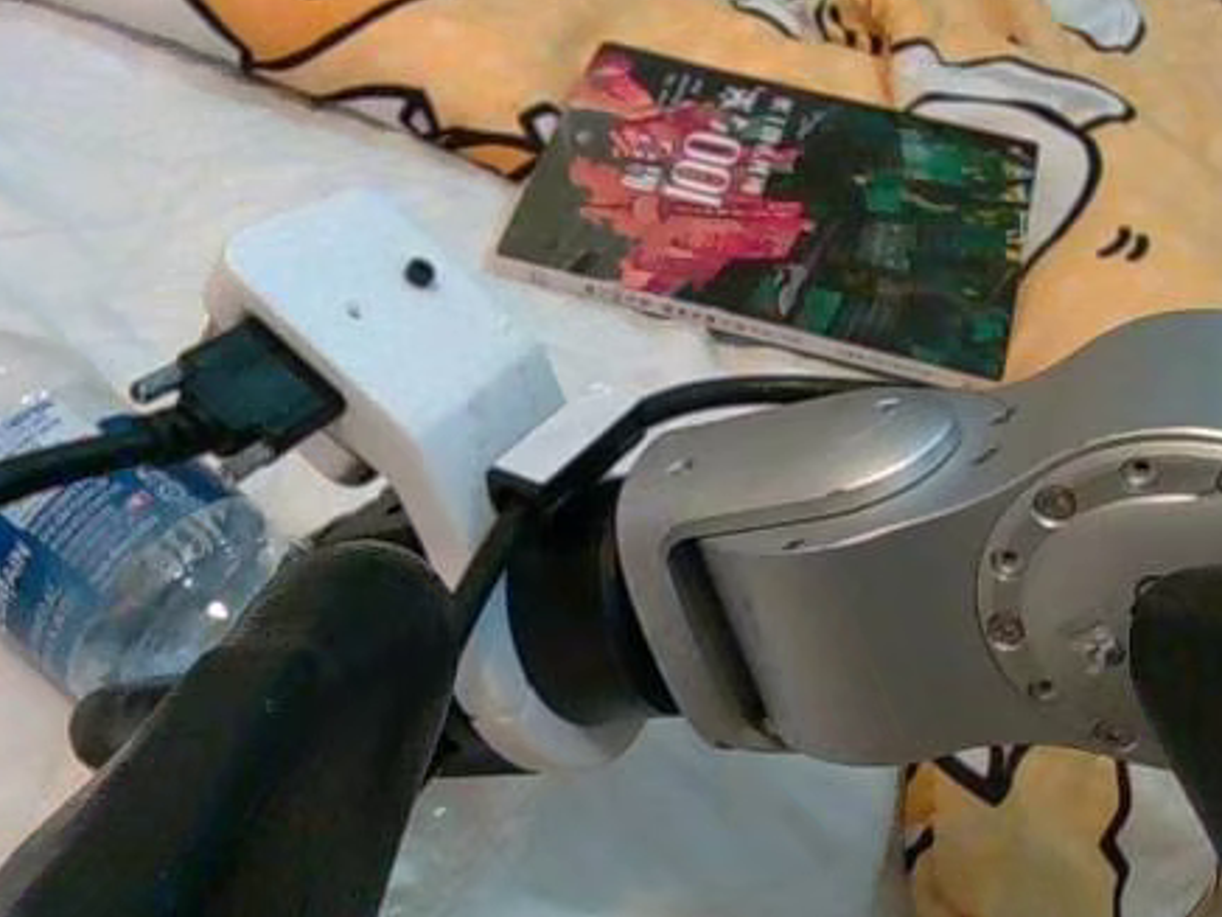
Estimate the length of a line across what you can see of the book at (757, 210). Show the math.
True size ≈ 20.3 cm
Edges: (540, 159), (1020, 272)
Size in the image = √((1020 − 540)² + (272 − 159)²) = 493 px
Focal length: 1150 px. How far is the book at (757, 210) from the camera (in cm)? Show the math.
Distance = focal length × true size ÷ size in the image = 1150 × 20.3 ÷ 493 = 47.4 cm
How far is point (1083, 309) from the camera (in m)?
0.443
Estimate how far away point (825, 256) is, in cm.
46.3
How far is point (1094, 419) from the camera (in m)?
0.163
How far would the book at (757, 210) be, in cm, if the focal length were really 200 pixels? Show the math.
Distance = focal length × true size ÷ size in the image = 200 × 20.3 ÷ 493 = 8.2 cm
